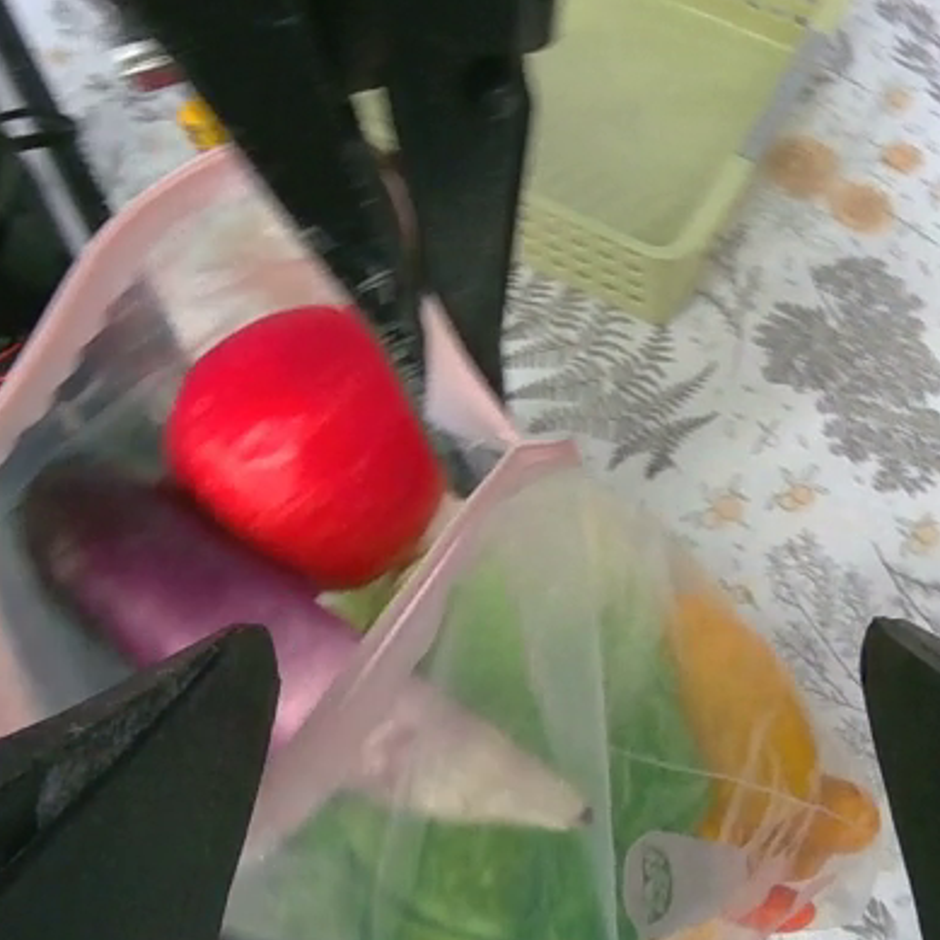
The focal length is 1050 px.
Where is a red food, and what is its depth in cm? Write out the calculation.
Pixel: (296, 443)
Edges: (236, 335), (369, 579)
Span in pixels = √((369 − 236)² + (579 − 335)²) = 278 px
Physical span ≈ 7.0 cm
Distance = focal length × physical span / span in pixels = 1050 × 7.0 / 278 = 26.4 cm
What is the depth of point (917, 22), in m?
0.59
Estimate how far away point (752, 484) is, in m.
0.51
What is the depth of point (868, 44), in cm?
58.6
